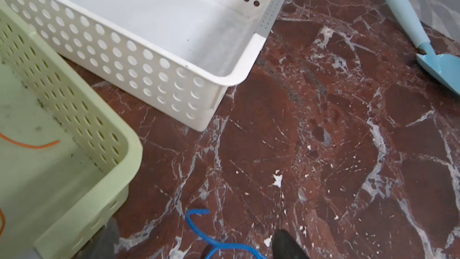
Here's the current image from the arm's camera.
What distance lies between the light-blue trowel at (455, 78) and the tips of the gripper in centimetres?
43.5
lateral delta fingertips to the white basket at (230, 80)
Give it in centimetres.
right: 2.7
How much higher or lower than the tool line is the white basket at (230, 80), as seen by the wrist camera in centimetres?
up: 1.0
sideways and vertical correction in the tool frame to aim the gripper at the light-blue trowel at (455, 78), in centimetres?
right: 34.7, down: 5.5
